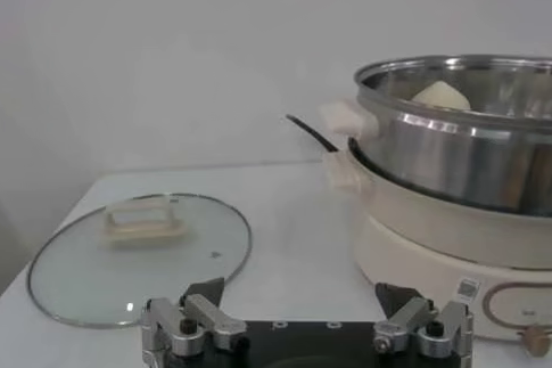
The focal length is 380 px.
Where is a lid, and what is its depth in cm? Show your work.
Pixel: (156, 243)
Edges: (37, 304), (235, 209)
Apparent size = √((235 − 37)² + (304 − 209)²) = 220 px
Physical size ≈ 27.3 cm
Depth = focal length × physical size / apparent size = 380 × 27.3 / 220 = 47.2 cm
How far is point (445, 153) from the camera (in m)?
0.289
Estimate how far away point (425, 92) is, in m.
0.448
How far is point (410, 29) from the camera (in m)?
0.619
